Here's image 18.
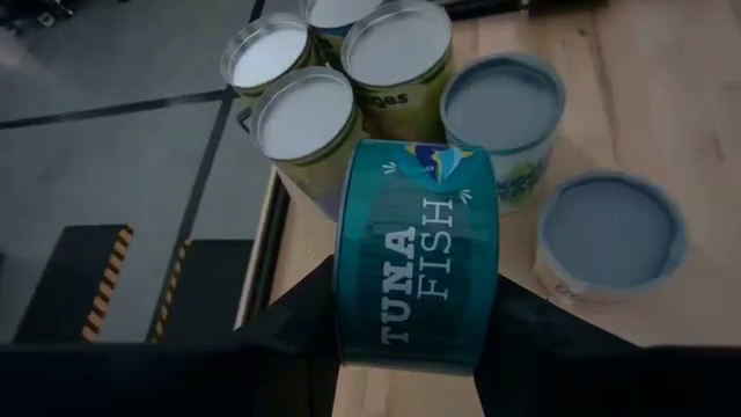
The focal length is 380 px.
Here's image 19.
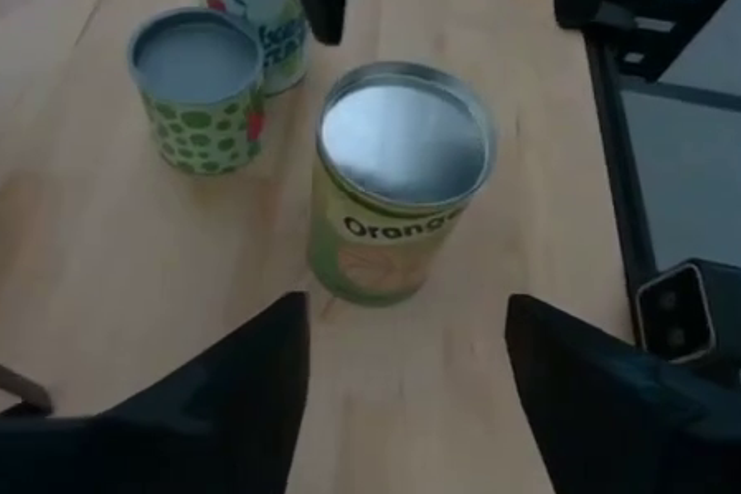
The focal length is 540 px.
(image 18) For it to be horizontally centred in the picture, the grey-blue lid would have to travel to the left.
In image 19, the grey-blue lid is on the left.
